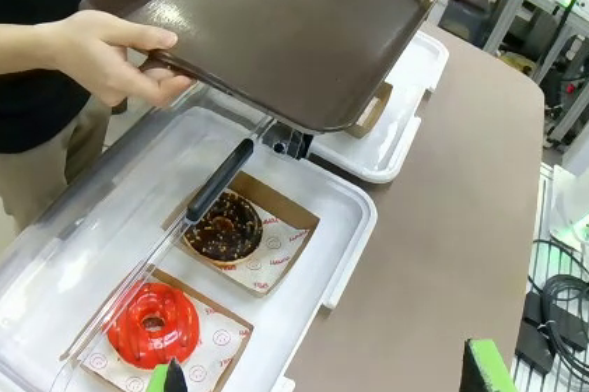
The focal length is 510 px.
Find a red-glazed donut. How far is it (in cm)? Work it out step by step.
Pixel: (154, 332)
Endpoints: (124, 308), (192, 349)
Apparent size = √((192 - 124)² + (349 - 308)²) = 79 px
Physical size ≈ 7.9 cm
Distance from the camera = focal length · physical size / apparent size = 510 · 7.9 / 79 = 51.0 cm
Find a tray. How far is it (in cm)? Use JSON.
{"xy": [284, 25], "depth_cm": 54.4}
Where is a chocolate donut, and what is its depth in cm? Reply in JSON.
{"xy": [228, 231], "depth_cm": 57.2}
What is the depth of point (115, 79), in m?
0.407
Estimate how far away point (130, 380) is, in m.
0.467
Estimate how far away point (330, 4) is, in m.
0.594
